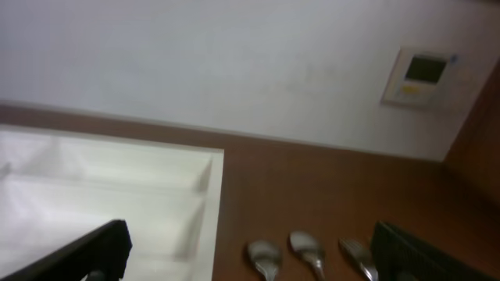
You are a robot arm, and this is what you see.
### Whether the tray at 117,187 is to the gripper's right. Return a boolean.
False

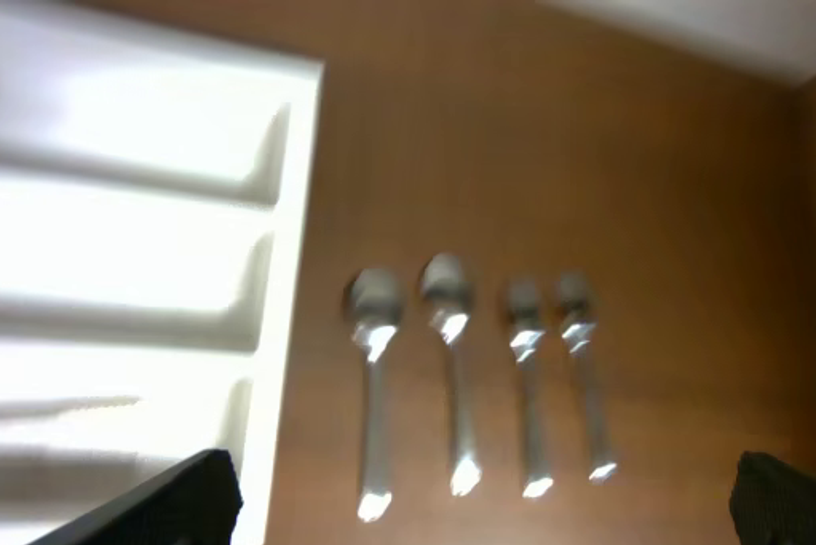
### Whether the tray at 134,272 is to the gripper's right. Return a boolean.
False

